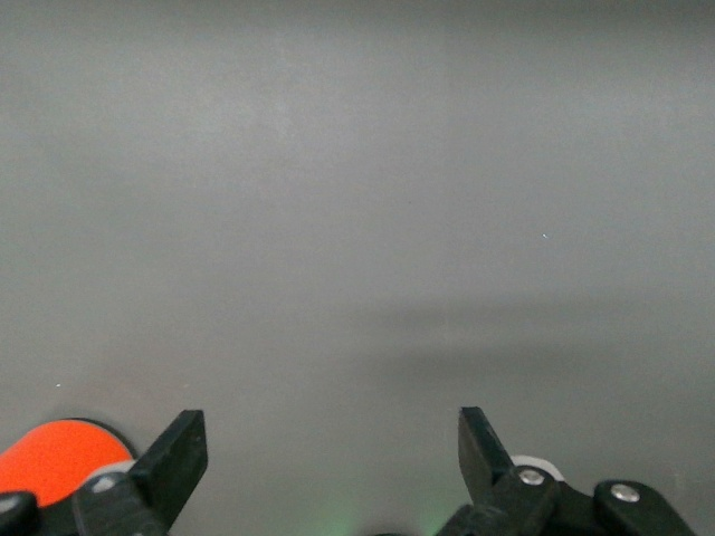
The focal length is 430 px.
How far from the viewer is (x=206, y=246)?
58.7 centimetres

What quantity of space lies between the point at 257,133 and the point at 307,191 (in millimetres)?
98

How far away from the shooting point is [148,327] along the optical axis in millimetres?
607

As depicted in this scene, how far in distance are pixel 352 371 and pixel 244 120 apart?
14.62 inches

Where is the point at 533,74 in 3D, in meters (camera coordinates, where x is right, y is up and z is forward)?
(0.221, 0.254, 0.550)

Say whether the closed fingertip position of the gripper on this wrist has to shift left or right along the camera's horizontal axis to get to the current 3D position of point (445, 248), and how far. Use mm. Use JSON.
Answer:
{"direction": "right", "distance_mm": 125}

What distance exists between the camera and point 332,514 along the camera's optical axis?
66.2 cm

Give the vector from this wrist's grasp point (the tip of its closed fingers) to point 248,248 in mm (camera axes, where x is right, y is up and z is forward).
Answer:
(-142, 95, 424)

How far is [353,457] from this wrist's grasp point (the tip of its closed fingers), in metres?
0.526

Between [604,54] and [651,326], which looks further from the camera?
[651,326]

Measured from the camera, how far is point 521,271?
1.957 feet

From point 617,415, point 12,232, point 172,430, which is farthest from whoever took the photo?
point 617,415

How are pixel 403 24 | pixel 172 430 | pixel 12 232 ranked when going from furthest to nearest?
pixel 12 232
pixel 403 24
pixel 172 430

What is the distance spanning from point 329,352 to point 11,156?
19.40 inches

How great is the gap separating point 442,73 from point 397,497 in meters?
0.609

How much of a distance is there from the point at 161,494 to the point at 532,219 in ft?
1.840

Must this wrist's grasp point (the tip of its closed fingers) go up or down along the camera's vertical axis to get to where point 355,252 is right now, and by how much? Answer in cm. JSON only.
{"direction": "up", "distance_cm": 8.9}

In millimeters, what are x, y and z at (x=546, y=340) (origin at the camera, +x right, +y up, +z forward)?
(265, -96, 614)

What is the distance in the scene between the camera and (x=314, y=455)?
64.4 centimetres

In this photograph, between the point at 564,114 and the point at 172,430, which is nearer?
the point at 172,430

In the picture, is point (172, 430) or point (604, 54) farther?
point (604, 54)

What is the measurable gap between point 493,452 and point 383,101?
1.683 ft

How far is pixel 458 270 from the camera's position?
0.595 meters

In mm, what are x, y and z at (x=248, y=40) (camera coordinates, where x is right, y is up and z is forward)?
(-141, 292, 540)

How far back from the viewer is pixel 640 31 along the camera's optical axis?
543 millimetres

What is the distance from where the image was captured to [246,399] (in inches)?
24.70

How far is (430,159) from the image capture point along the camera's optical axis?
0.568m
